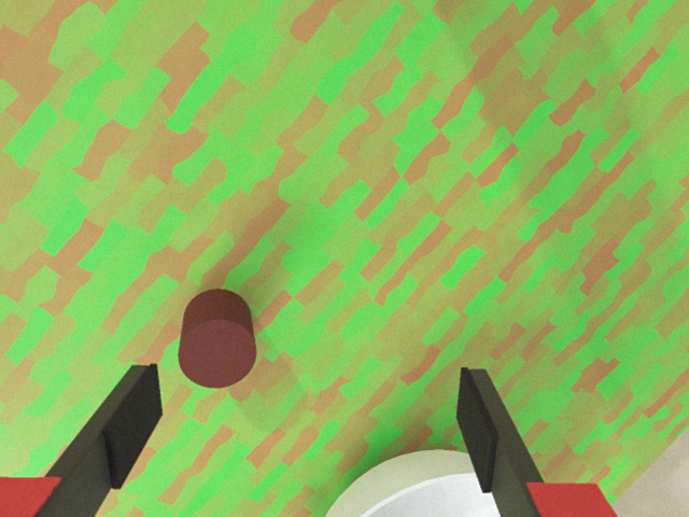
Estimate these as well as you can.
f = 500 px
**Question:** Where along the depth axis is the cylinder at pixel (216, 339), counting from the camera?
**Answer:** 0.225 m

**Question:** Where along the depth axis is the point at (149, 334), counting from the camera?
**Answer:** 0.256 m

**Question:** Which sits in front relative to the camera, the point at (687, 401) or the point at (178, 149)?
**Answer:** the point at (178, 149)

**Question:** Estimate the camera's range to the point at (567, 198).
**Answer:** 0.290 m

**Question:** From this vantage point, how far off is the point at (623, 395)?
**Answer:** 0.349 m

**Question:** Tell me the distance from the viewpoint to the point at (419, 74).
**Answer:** 0.249 m

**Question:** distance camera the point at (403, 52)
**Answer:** 0.244 m

